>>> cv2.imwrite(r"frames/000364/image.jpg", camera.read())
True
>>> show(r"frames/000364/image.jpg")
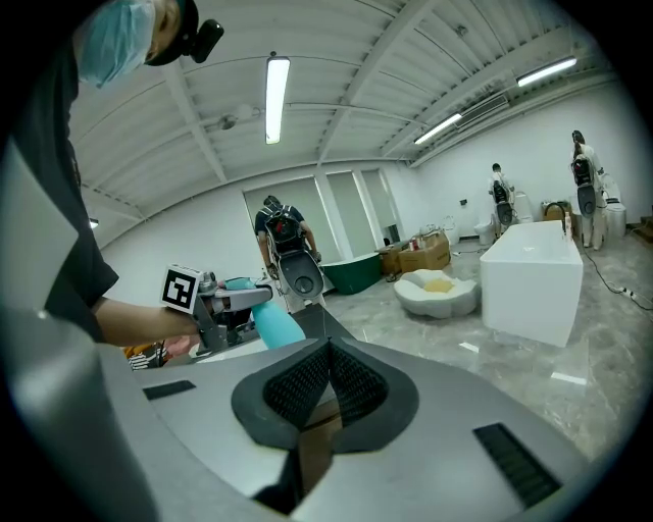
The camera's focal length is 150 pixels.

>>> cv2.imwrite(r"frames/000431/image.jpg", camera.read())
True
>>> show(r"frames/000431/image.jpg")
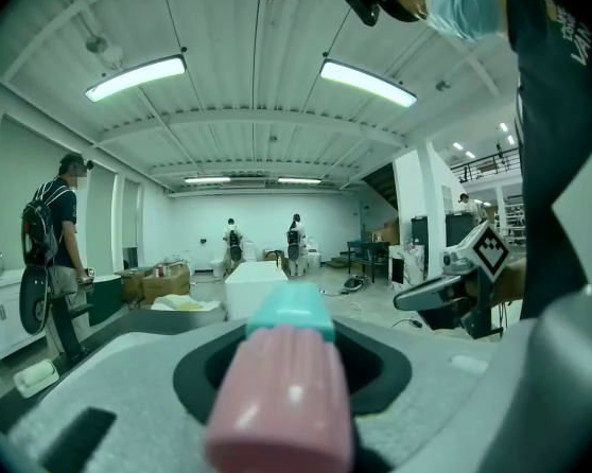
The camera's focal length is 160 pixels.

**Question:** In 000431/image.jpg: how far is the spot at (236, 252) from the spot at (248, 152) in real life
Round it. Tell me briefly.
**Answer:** Looks like 2.6 metres.

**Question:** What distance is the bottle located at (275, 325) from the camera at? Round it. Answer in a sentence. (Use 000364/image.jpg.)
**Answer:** It's 0.3 metres away.

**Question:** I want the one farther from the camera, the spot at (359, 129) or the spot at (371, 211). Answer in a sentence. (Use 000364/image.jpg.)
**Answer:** The spot at (371, 211) sits farther back.

